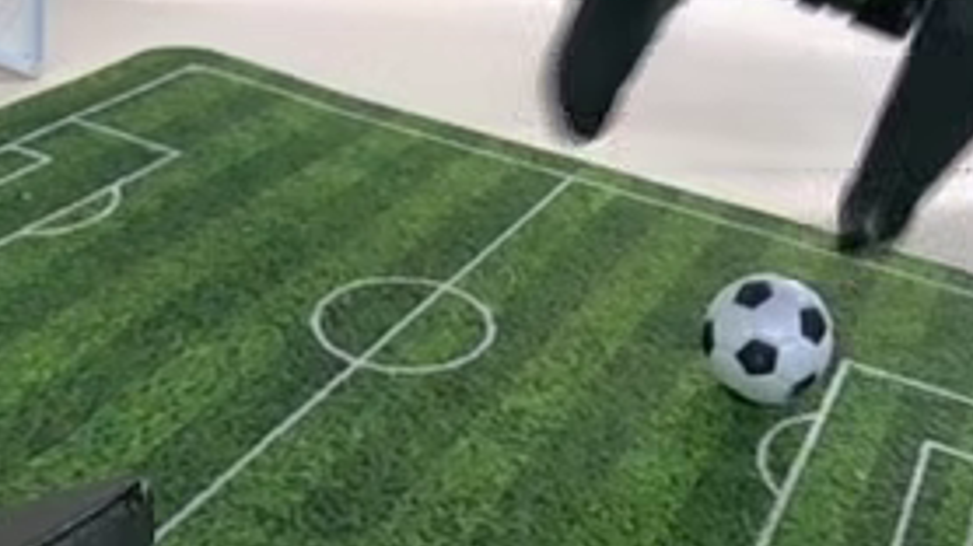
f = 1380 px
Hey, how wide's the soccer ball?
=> 2.5cm.
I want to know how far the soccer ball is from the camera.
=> 25.1cm.
